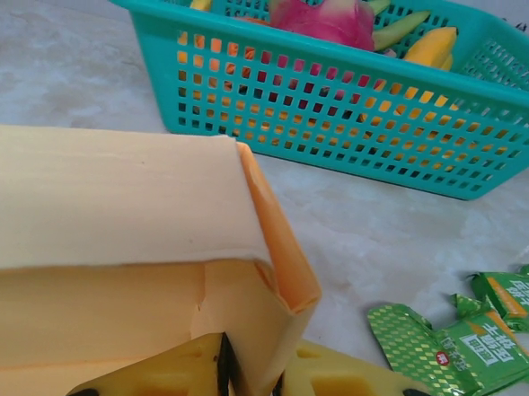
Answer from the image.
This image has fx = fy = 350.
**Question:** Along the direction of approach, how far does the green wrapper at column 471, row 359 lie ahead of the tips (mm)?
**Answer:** 56 millimeters.

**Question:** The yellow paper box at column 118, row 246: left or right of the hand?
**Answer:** Left.

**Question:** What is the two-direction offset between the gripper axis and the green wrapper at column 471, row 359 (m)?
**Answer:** Right 0.108 meters, down 0.065 meters.

